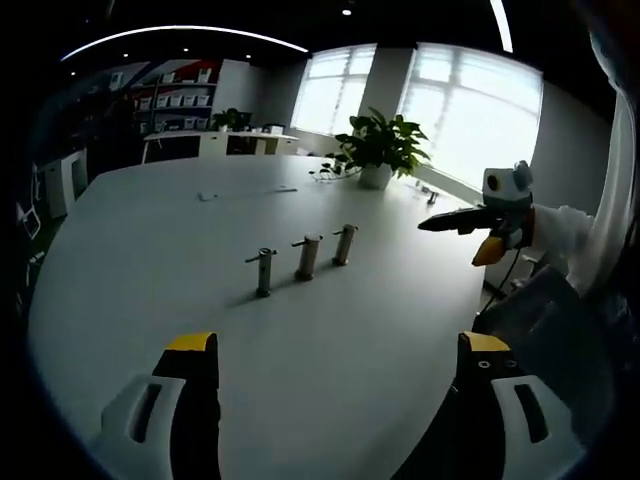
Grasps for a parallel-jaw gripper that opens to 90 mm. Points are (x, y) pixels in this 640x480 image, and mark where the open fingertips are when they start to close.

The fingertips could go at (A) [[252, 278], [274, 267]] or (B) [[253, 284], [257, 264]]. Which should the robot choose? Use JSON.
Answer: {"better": "B", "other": "finger_hits_object"}

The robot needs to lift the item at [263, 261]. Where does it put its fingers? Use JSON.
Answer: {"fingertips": [[250, 268], [277, 277]]}

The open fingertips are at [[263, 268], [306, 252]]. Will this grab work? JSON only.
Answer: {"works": false, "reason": "finger_hits_object"}

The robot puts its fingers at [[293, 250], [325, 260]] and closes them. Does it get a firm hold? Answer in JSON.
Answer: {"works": true}

